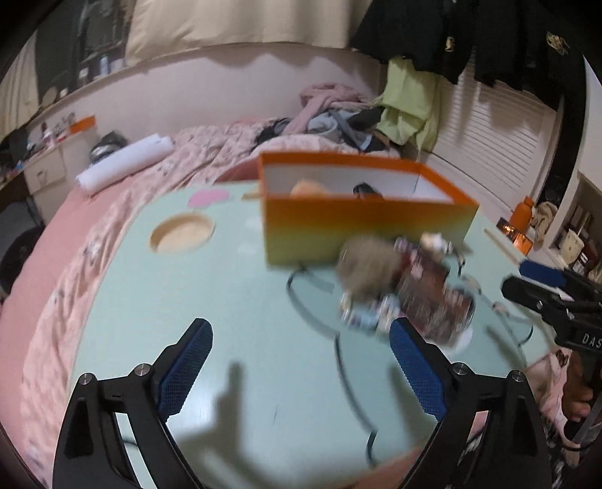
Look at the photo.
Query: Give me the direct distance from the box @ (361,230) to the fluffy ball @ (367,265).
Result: roughly 5.0 cm
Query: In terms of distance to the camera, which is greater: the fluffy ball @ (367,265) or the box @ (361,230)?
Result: the box
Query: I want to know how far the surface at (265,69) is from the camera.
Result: roughly 101.3 cm
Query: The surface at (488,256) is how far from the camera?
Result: roughly 25.4 cm
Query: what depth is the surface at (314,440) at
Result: roughly 10.5 cm
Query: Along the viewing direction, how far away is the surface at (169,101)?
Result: roughly 97.9 cm
